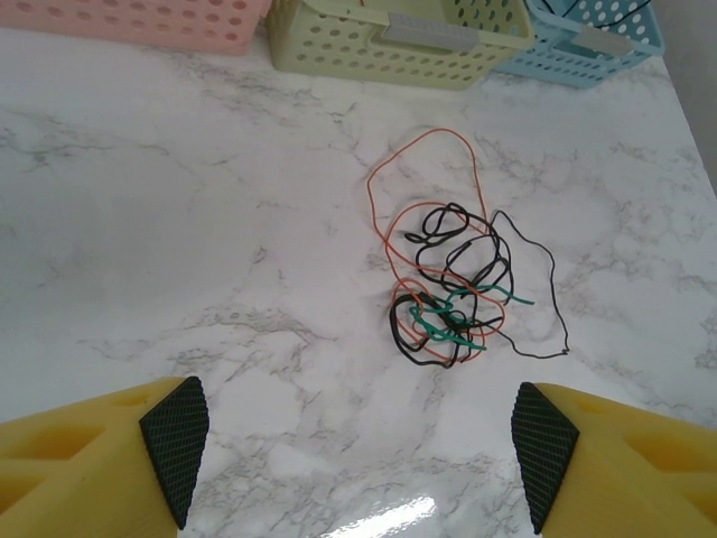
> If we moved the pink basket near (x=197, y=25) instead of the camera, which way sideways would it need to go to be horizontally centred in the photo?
right
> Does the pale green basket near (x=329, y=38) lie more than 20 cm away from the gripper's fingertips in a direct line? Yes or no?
yes
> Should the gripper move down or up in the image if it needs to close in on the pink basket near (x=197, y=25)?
up
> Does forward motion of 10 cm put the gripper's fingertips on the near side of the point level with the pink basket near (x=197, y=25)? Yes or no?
yes
